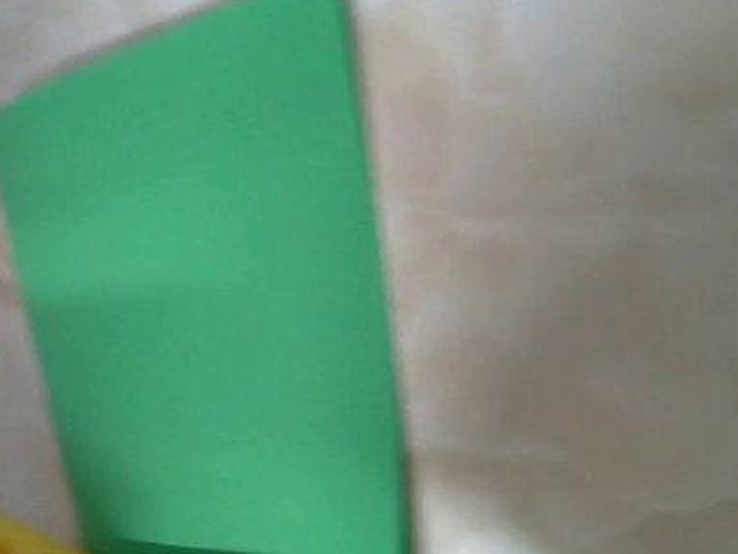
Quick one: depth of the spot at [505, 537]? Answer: ~0.102 meters
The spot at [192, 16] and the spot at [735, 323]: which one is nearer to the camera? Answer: the spot at [735, 323]
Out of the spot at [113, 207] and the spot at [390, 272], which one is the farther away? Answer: the spot at [113, 207]
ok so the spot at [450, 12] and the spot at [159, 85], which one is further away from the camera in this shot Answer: the spot at [159, 85]
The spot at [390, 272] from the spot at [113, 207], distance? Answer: ~0.069 meters
